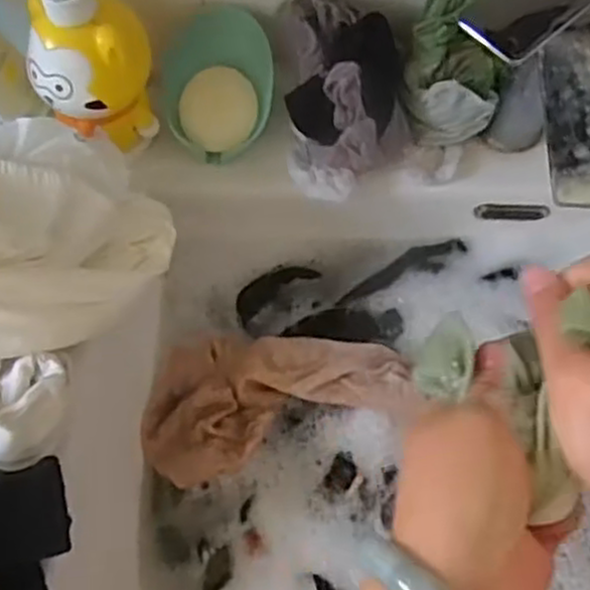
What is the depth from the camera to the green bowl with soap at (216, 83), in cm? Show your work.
Opposite edges: (216, 5), (216, 163)
Actual size parallel to the image plane ≈ 11.9 cm
Size in pixels = 163 − 5 = 158 px
Focal length ≈ 760 px
Depth = focal length × actual size / size in pixels = 760 × 11.9 / 158 = 57.2 cm
